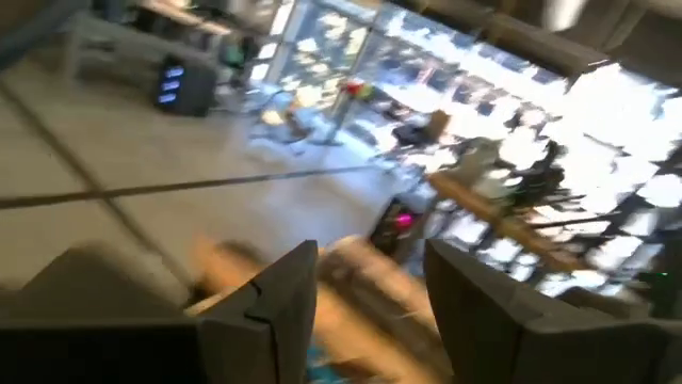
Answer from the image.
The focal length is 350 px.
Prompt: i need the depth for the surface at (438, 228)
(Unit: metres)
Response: 2.760 metres

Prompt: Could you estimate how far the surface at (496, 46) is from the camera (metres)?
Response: 3.976 metres

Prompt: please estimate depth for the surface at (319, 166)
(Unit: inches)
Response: 147.1 inches

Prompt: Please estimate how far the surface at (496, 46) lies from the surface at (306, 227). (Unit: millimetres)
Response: 3203 millimetres

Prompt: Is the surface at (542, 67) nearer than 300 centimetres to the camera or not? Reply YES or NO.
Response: NO

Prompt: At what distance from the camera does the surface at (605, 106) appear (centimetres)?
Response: 352.2 centimetres

